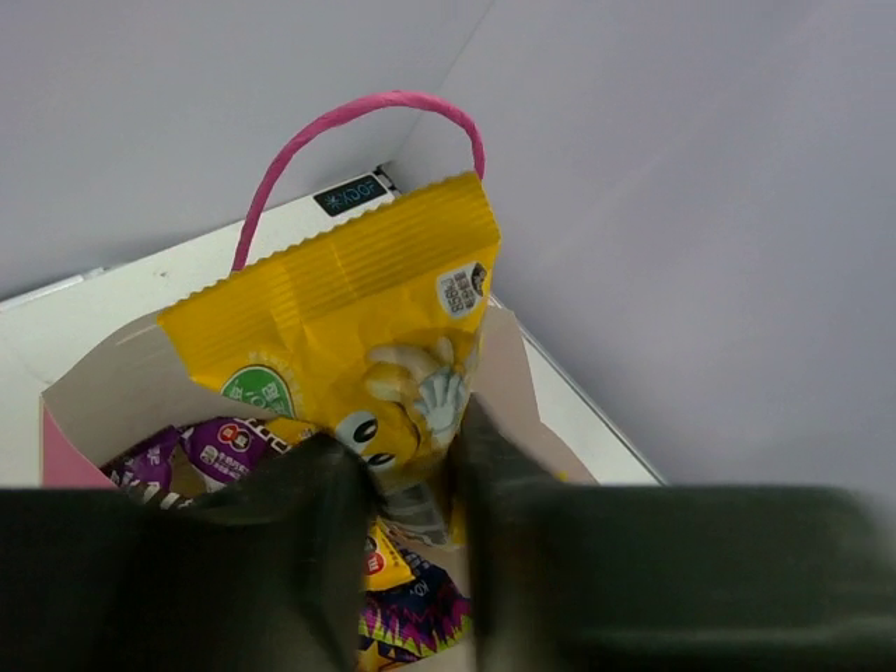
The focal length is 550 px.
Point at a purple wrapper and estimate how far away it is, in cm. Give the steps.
Location: (221, 447)
Endpoints: (192, 464), (262, 429)
Size in pixels = √((262 − 192)² + (464 − 429)²) = 78 px
Actual size ≈ 4.0 cm
Distance from the camera = focal length × actual size / size in pixels = 550 × 4.0 / 78 = 28.2 cm
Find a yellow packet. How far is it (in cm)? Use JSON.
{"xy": [346, 335], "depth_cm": 9.1}
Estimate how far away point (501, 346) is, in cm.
26.5
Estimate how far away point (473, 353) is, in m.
0.10
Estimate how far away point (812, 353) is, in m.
0.59
